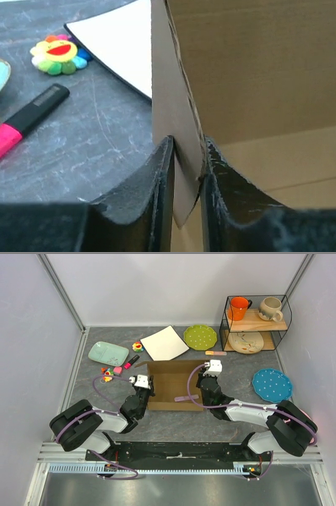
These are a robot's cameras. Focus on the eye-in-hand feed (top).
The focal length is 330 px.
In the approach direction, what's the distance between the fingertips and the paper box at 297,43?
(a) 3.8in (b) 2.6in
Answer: (b)
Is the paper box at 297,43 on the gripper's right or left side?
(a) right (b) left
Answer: (a)
